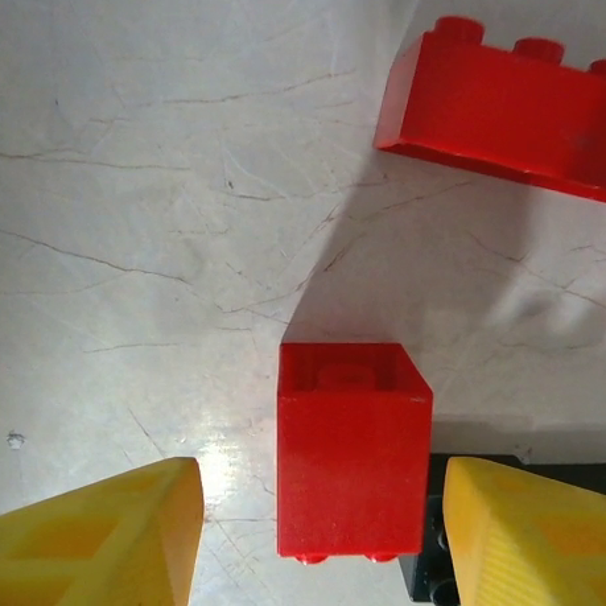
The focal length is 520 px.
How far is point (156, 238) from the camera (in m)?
0.125
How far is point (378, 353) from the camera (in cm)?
12.7
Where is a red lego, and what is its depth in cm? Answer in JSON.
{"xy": [354, 411], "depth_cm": 10.3}
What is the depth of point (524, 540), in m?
0.062
